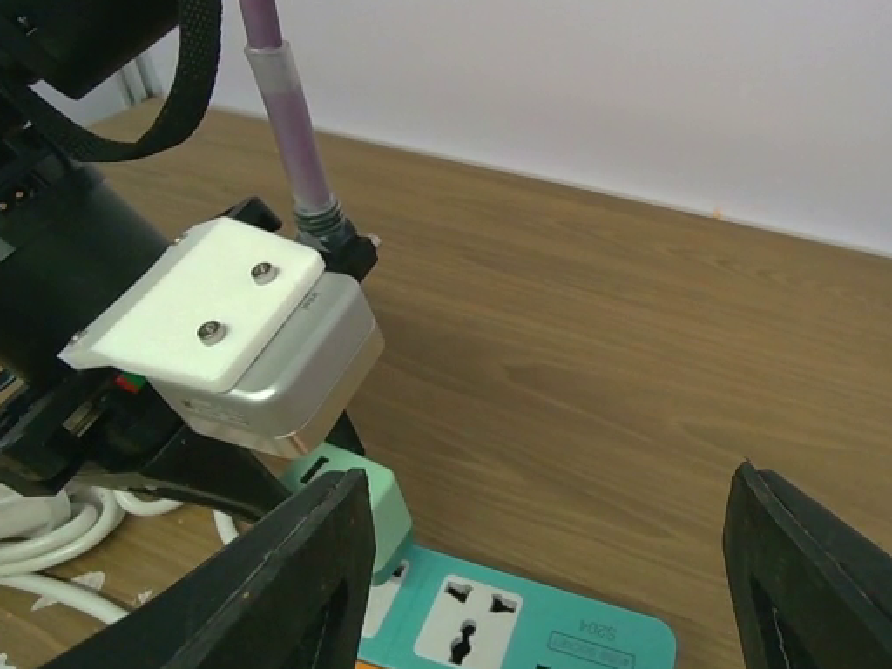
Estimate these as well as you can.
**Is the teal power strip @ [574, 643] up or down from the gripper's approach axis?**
down

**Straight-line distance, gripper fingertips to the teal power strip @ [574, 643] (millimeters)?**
193

